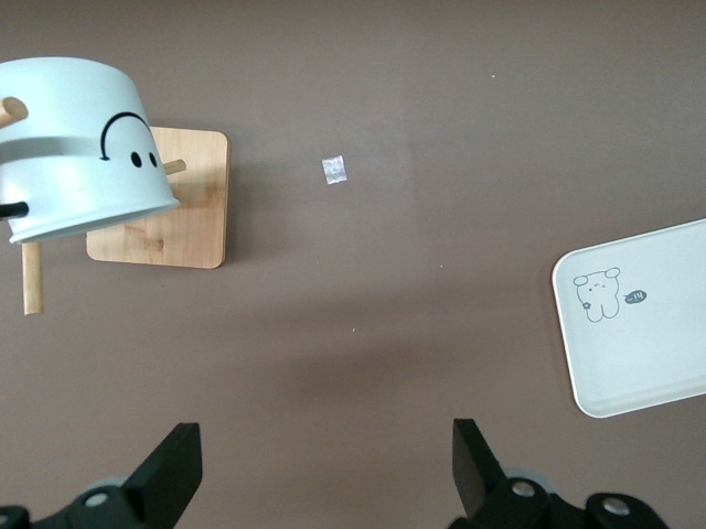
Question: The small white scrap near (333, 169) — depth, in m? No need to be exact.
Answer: around 0.51 m

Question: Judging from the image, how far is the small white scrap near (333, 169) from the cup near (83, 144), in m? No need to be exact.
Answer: around 0.31 m

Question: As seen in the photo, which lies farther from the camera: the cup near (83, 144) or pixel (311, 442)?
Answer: pixel (311, 442)

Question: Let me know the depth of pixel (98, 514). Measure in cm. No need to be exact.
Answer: around 10 cm

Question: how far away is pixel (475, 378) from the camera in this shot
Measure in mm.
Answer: around 540 mm

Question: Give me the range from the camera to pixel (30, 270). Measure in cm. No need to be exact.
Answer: around 28 cm

